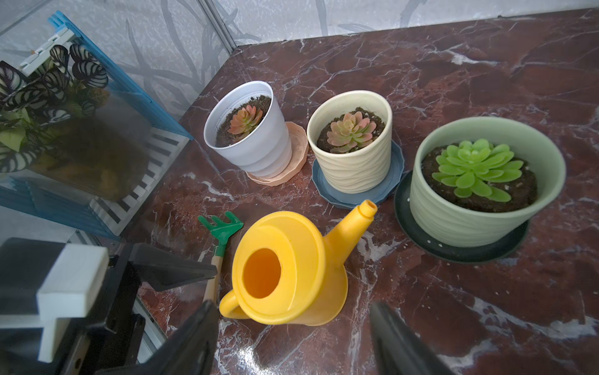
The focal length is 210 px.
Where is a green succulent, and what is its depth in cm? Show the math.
Pixel: (475, 163)
Edge pixels: (475, 193), (480, 138)
Size in pixels = √((480 - 475)² + (193 - 138)²) = 55 px
Actual size ≈ 5.3 cm
Depth = focal length · actual size / size in pixels = 210 · 5.3 / 55 = 20.2 cm
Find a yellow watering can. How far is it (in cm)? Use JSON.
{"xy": [290, 276], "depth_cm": 17.9}
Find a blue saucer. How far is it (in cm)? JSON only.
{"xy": [346, 201], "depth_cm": 31.7}
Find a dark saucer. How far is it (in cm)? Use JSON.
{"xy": [481, 254], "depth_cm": 22.6}
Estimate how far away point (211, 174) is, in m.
0.480
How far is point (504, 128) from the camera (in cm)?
19.9
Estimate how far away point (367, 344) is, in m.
0.237
